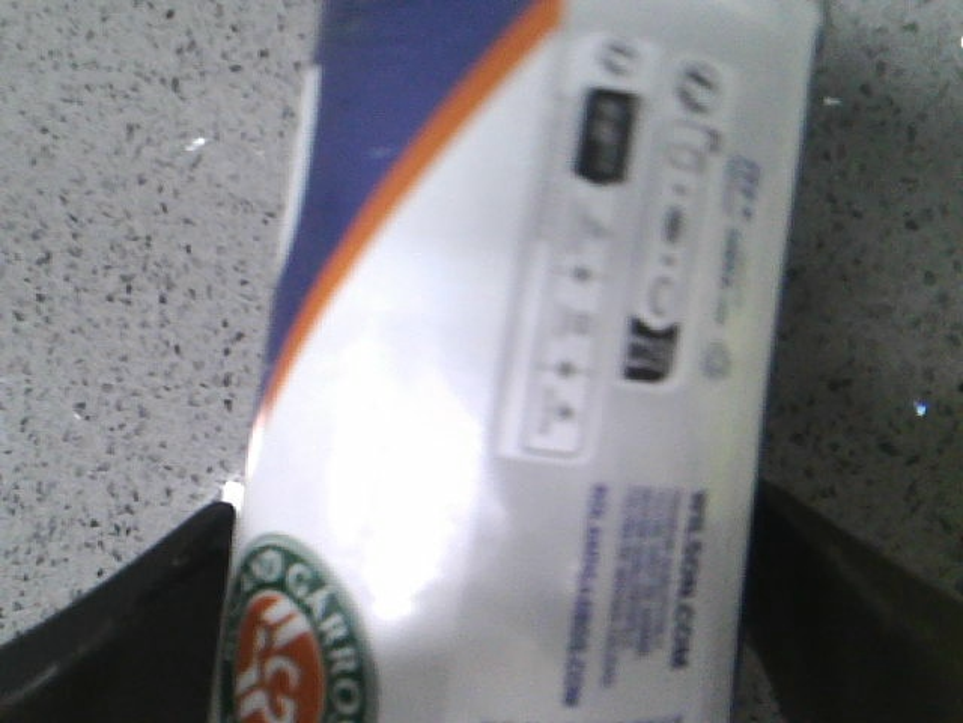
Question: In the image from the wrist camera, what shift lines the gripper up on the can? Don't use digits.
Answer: right: zero centimetres, up: four centimetres

